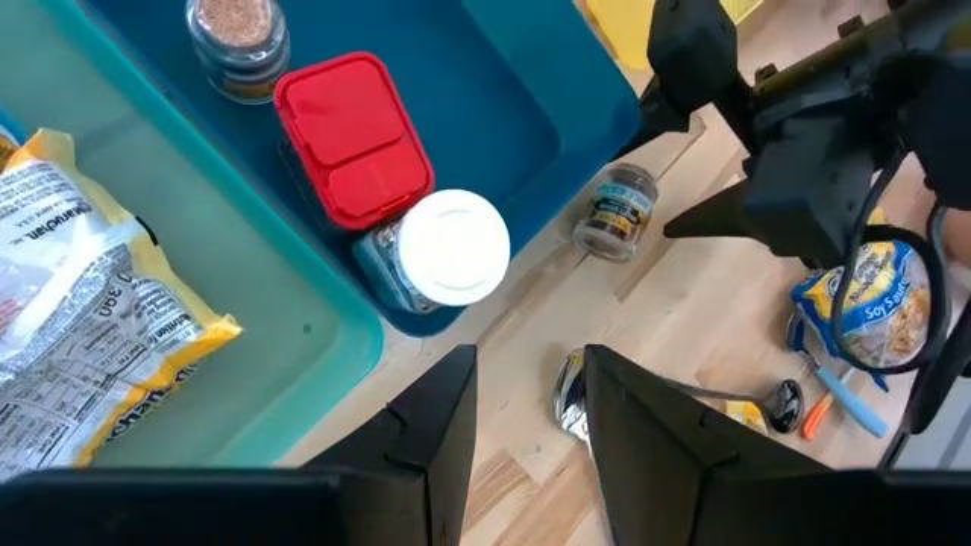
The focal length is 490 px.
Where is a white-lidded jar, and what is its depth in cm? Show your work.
Position in the image: (451, 251)
Edge pixels: (411, 210), (467, 305)
Apparent span = sqrt((467 - 411)^2 + (305 - 210)^2) = 110 px
True span ≈ 4.0 cm
Distance from the camera = focal length * true span / apparent span = 490 * 4.0 / 110 = 17.8 cm
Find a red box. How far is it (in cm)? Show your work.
Position in the image: (352, 138)
Edge pixels: (300, 164), (405, 114)
Apparent span = sqrt((405 - 300)^2 + (164 - 114)^2) = 116 px
True span ≈ 4.7 cm
Distance from the camera = focal length * true span / apparent span = 490 * 4.7 / 116 = 19.9 cm
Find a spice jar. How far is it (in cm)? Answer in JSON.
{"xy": [240, 35], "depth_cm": 20.0}
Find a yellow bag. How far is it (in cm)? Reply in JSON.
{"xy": [76, 320], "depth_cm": 18.2}
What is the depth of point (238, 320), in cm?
25.3
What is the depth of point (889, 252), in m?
0.415
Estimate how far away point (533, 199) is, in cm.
30.6
